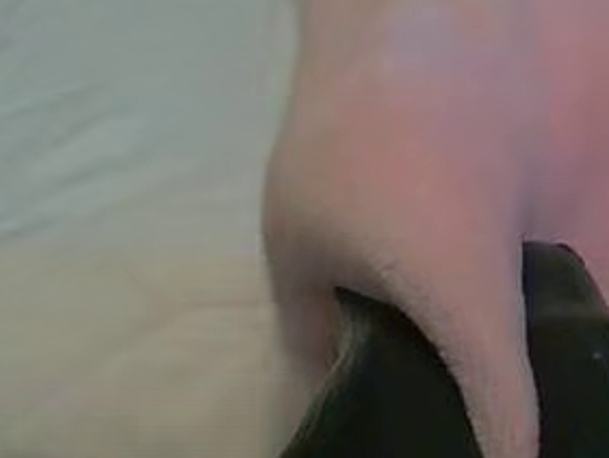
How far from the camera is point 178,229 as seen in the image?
454 mm

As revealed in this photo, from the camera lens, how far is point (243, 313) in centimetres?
40.9

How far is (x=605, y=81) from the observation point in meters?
0.13

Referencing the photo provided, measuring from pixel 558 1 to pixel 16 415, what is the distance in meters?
0.30

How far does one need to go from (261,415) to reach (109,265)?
0.11m

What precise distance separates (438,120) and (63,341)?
329mm

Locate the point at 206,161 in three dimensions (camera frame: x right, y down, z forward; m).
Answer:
(-0.054, -0.038, 0.505)

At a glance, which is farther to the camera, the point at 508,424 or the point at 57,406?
the point at 57,406

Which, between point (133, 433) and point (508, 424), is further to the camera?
point (133, 433)

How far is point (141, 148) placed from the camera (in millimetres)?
514

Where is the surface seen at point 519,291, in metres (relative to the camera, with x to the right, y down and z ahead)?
(0.017, 0.005, 0.070)

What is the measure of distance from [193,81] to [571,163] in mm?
490

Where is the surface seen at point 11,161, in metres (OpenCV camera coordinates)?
(-0.158, -0.037, 0.499)

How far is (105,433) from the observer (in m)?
0.36

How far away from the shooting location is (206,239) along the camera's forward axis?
1.465ft

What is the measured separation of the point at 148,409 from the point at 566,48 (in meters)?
0.28

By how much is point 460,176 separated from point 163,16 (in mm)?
621

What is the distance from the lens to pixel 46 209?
46.4 centimetres

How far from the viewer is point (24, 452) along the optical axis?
14.09 inches

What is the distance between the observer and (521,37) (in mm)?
123
